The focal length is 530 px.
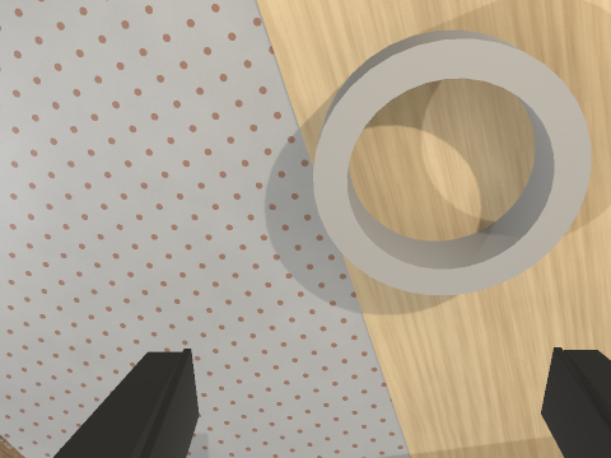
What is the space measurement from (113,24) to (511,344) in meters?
0.225

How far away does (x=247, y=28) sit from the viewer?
202 mm

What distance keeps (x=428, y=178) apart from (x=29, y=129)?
0.170 metres

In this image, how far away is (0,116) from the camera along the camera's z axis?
22.8 centimetres

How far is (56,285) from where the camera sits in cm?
26.6

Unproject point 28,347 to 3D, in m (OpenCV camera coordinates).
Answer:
(-0.146, 0.063, 0.287)

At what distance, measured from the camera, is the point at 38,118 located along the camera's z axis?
227 mm

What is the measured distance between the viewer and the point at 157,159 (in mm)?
230

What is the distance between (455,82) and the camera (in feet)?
0.663

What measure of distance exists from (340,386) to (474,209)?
0.390 feet

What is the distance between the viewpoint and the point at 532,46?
193mm

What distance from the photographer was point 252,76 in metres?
0.210

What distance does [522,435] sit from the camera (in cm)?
28.2

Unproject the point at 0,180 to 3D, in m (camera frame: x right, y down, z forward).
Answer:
(-0.135, -0.022, 0.242)

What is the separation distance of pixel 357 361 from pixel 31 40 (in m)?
0.203

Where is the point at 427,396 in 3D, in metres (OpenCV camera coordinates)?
(0.064, 0.088, 0.275)
